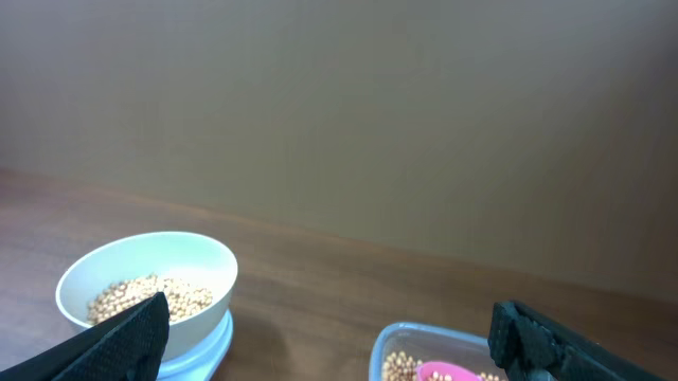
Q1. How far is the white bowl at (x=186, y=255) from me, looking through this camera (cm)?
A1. About 43.6cm

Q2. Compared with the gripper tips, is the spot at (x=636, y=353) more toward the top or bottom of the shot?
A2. Bottom

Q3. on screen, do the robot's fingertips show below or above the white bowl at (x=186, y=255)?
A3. Below

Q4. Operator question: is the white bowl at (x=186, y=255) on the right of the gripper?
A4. No

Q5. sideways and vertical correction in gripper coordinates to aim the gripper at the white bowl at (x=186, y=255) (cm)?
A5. 19.1cm to the left / 18.6cm down

